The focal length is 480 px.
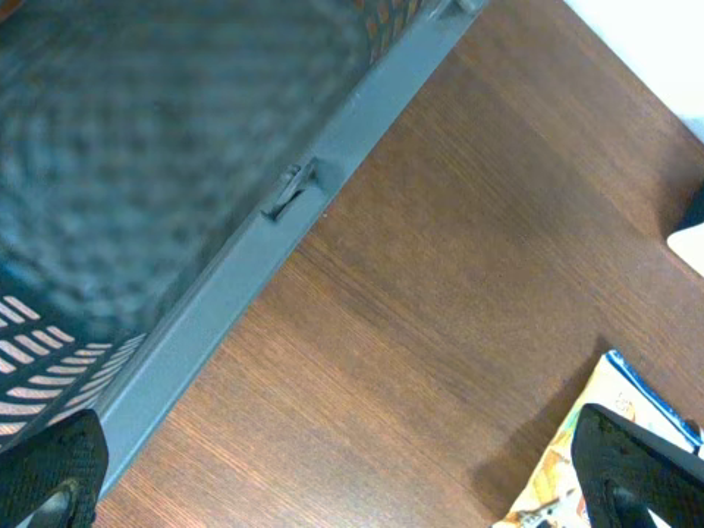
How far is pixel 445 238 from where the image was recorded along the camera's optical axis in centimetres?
47.3

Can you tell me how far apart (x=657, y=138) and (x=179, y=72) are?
1.714 ft

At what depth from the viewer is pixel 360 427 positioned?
1.425 ft

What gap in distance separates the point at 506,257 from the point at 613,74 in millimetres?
261

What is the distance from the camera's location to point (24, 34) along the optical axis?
0.37 meters

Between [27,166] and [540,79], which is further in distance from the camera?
[540,79]

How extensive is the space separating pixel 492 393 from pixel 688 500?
425mm

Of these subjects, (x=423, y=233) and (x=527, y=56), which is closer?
(x=423, y=233)

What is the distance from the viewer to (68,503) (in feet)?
0.27

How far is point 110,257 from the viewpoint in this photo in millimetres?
368

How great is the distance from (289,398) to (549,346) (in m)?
0.27

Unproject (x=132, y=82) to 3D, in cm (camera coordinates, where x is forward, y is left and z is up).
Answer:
(38.7, 18.1, 14.9)

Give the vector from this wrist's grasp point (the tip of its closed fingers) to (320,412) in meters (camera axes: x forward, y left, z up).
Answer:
(0.331, 0.026, -0.100)

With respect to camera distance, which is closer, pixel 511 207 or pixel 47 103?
pixel 47 103

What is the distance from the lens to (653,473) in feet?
0.24

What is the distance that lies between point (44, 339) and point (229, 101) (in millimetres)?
234

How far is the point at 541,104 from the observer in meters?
0.52

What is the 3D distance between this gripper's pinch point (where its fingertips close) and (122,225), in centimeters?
33.6

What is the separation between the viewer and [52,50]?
37.5 cm

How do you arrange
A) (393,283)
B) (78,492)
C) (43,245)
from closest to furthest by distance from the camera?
(78,492) < (43,245) < (393,283)

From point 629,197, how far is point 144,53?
51.4 centimetres

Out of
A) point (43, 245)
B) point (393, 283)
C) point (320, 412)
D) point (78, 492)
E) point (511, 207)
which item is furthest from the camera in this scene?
point (511, 207)

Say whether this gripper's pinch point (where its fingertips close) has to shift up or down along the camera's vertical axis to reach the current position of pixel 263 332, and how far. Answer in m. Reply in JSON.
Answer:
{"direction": "down", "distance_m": 0.027}

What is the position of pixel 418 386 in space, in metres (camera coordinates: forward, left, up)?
(0.452, -0.063, -0.116)

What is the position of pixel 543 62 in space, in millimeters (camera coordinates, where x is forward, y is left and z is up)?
(523, -209, 221)

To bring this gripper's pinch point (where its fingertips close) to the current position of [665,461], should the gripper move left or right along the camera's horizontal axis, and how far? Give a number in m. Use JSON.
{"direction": "right", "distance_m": 0.049}

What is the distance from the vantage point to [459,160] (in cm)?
48.5
